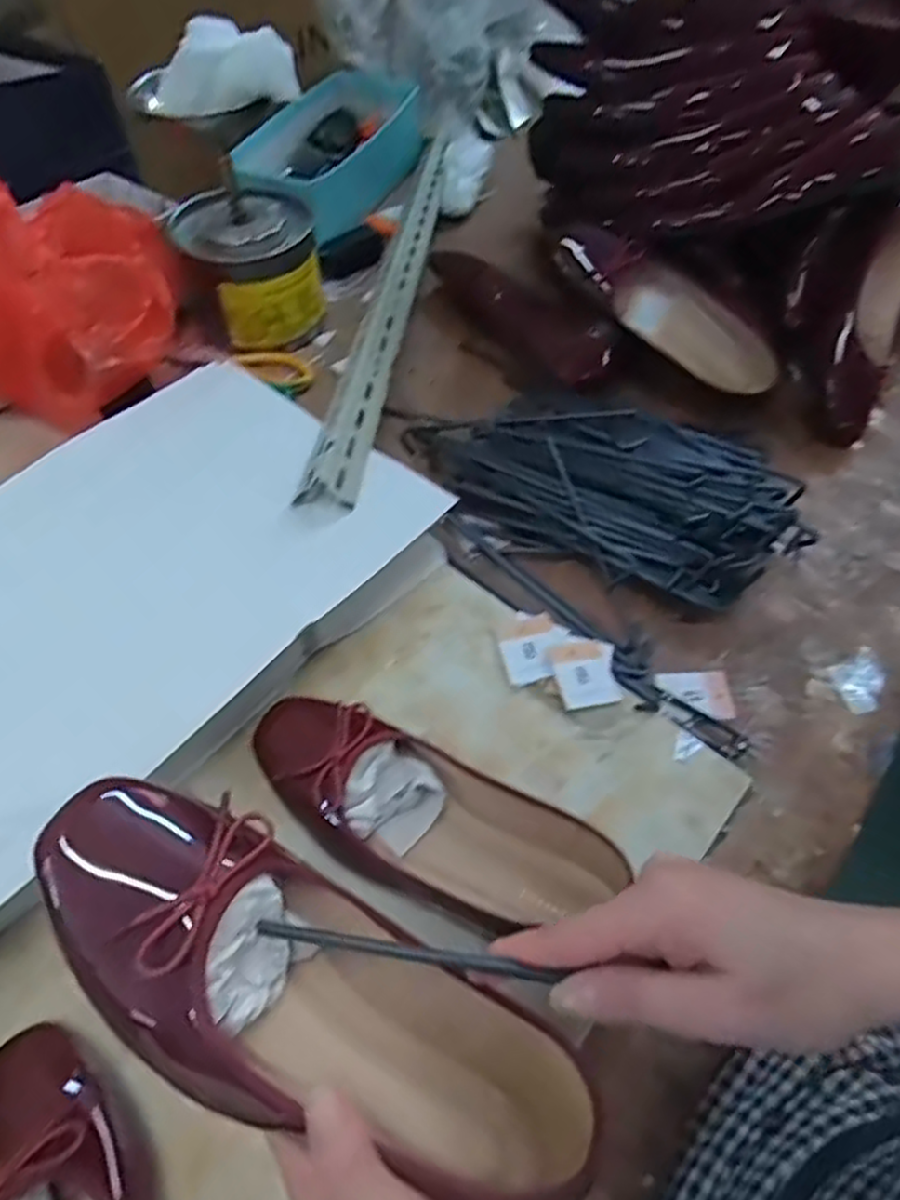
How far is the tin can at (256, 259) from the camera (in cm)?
74.2
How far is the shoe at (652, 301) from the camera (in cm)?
71.0
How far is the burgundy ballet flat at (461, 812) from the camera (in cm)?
44.3
